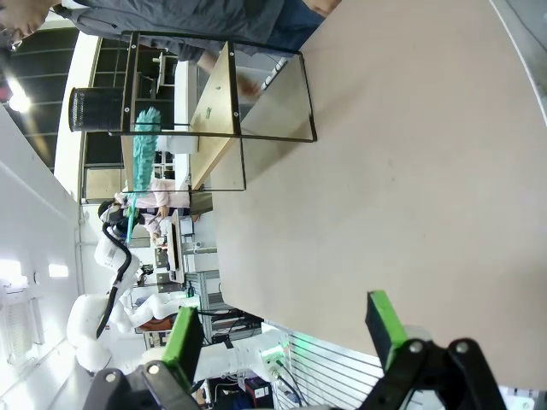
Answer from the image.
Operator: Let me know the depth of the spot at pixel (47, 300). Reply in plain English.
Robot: Relative to the camera, the spot at pixel (47, 300) sits at a depth of 302.1 cm.
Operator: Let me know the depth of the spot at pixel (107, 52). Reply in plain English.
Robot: Relative to the camera, the spot at pixel (107, 52) sits at a depth of 487.5 cm.
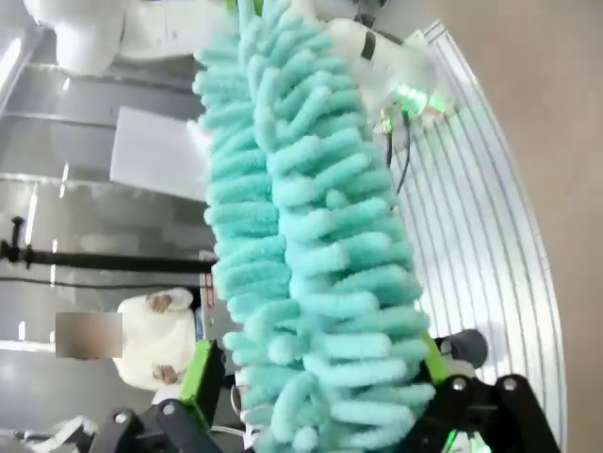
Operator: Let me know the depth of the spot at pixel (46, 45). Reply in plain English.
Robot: Relative to the camera, the spot at pixel (46, 45) sits at a depth of 217.0 cm.
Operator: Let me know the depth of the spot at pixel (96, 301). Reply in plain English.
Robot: Relative to the camera, the spot at pixel (96, 301) sits at a depth of 203.2 cm.
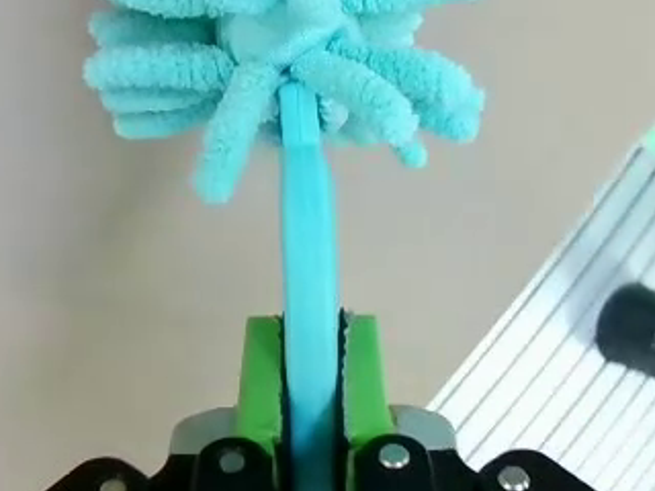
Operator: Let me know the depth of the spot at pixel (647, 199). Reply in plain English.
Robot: Relative to the camera, the spot at pixel (647, 199) sits at a depth of 66.1 cm.
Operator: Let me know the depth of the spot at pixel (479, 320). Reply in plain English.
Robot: Relative to the camera, the spot at pixel (479, 320) sits at a depth of 44.8 cm.
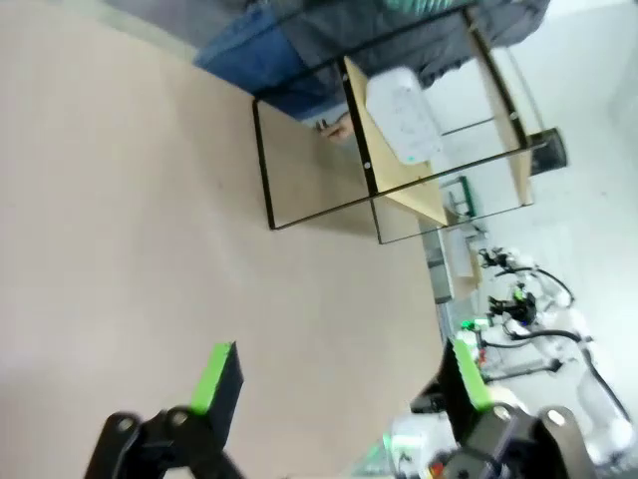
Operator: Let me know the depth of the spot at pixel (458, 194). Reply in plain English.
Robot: Relative to the camera, the spot at pixel (458, 194) sits at a depth of 236.4 cm.
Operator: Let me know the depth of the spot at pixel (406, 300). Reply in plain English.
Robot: Relative to the camera, the spot at pixel (406, 300) sits at a depth of 88.7 cm.
